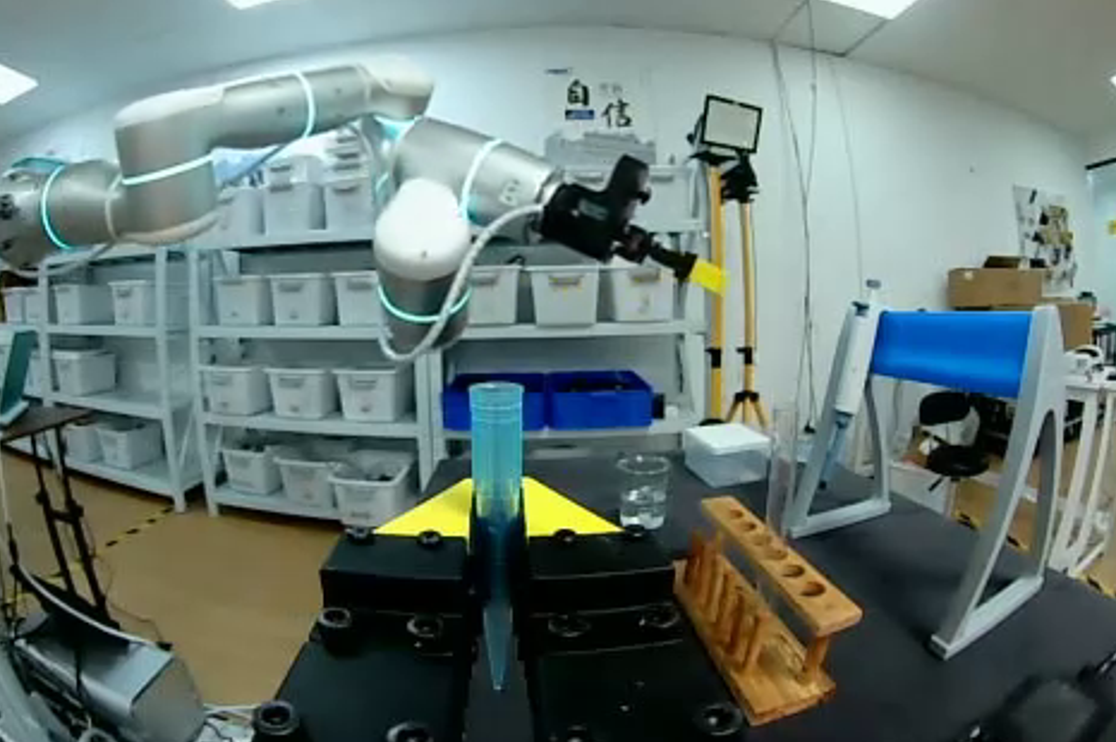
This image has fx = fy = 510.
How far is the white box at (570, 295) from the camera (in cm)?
198.5
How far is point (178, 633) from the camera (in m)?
1.115
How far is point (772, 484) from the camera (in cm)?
32.2
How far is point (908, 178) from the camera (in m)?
2.484
